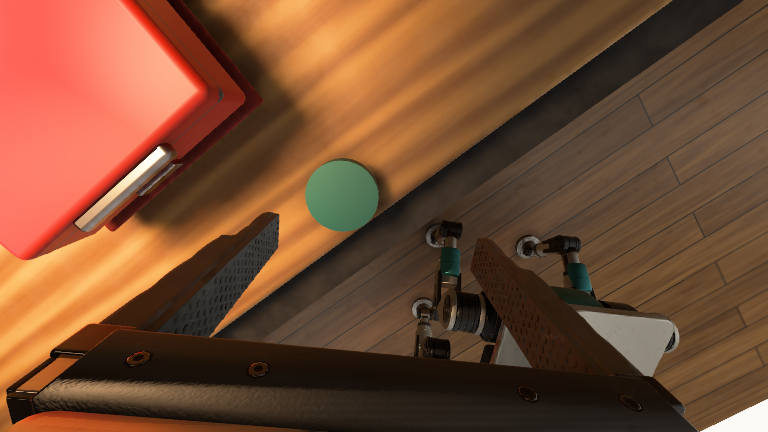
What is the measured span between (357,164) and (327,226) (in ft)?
0.32

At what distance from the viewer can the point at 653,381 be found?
0.09m

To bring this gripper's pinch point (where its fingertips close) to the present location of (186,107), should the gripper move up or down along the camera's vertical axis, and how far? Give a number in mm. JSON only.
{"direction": "up", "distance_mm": 112}

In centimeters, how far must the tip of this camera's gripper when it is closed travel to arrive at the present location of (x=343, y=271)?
35.7

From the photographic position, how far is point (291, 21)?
0.39m

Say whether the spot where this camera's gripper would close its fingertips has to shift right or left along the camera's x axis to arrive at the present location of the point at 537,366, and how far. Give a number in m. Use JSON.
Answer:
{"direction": "right", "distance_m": 0.065}

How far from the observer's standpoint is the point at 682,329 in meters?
1.45

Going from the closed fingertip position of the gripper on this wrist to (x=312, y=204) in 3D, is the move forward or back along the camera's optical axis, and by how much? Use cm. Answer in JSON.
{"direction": "forward", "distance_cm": 22.4}

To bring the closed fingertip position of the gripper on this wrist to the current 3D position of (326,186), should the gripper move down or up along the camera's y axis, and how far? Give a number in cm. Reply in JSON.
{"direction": "up", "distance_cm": 5.7}

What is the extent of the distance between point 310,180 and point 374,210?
0.313ft

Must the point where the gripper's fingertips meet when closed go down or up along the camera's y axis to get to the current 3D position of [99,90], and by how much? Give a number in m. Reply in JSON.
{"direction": "up", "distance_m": 0.124}

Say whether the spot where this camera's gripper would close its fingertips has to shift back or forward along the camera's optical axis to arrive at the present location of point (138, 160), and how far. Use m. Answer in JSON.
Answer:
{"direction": "forward", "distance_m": 0.082}

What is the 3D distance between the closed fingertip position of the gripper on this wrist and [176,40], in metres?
0.26

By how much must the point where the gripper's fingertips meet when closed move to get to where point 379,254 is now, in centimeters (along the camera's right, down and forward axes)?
(-0.4, 4.9, 33.3)

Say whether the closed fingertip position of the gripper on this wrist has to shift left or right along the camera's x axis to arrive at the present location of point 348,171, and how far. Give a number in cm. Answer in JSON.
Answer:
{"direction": "left", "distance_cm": 4.3}

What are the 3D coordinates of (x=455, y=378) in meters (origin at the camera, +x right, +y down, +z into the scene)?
(0.016, 0.037, 0.071)

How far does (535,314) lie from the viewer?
131 mm

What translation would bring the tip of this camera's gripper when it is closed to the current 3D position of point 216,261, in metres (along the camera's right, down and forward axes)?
(-0.065, 0.001, -0.079)

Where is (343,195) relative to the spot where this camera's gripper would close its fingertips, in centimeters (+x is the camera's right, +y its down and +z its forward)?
(-5.1, -4.5, 22.1)

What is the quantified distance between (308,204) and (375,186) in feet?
0.31
